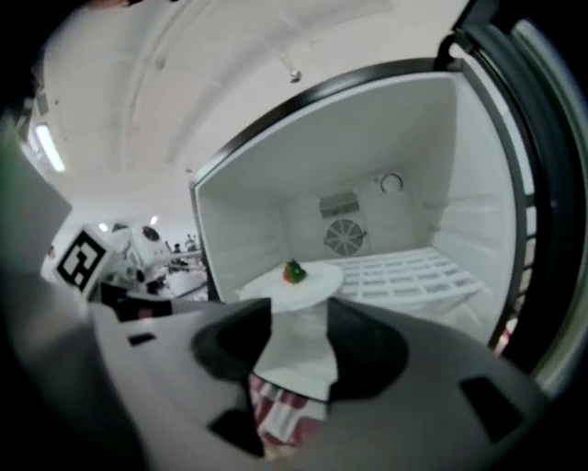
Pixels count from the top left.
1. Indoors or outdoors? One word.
Indoors
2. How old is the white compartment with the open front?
Can't tell from the photo.
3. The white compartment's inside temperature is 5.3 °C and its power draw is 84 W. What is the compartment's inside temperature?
5.3 °C
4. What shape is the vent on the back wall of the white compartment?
The larger vent is round.
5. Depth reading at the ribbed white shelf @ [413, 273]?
around 5.9 inches
